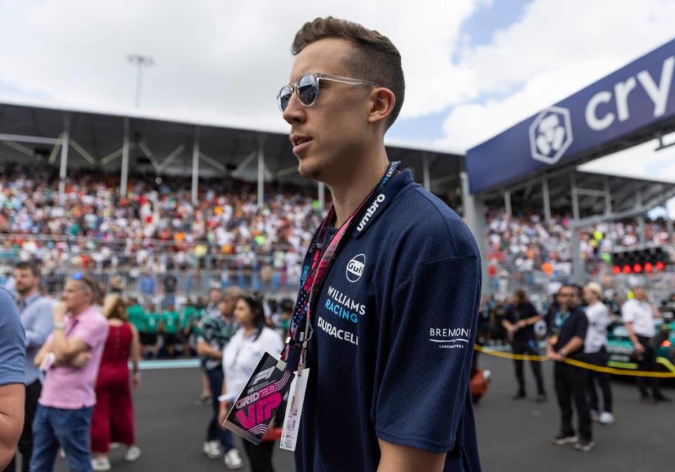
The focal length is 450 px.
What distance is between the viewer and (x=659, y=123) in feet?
23.5

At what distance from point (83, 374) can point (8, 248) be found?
10.2 m

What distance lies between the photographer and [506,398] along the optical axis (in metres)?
8.00

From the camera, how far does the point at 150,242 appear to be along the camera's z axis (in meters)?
13.5

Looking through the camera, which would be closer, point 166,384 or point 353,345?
point 353,345

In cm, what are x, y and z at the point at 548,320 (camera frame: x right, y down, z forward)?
(427, 171, 914)

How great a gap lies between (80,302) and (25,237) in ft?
34.2

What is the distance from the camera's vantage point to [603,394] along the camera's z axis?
6.49m

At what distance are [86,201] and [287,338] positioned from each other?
64.0 feet

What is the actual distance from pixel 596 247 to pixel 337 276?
2663cm

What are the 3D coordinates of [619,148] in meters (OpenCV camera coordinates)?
(5.13, -1.58, 8.22)

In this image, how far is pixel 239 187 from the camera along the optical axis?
23844 mm

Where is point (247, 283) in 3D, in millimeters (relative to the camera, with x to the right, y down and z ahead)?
(-2585, 1379, 13039)

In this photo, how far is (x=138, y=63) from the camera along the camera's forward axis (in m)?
26.8

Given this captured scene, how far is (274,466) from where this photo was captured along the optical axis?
473 centimetres

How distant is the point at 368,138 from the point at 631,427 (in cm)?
684

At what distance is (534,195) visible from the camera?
2997 centimetres

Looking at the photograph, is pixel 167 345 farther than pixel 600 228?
No

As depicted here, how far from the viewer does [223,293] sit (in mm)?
5488

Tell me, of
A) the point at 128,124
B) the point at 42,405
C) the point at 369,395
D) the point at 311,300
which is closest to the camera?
the point at 369,395

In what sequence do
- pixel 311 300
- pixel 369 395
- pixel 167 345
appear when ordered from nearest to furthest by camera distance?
1. pixel 369 395
2. pixel 311 300
3. pixel 167 345

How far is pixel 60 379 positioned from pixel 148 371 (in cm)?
769

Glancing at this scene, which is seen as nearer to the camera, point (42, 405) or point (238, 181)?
point (42, 405)
